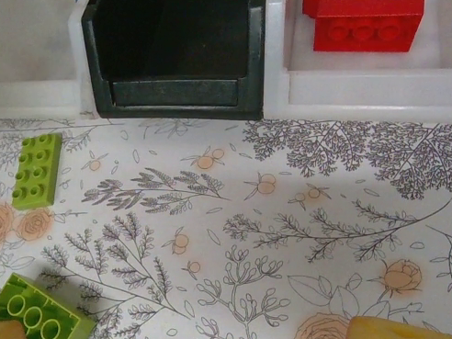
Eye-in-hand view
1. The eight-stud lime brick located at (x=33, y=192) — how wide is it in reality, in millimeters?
Roughly 31 mm.
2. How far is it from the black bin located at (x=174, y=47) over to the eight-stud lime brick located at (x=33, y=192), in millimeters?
About 170 mm, straight-line.
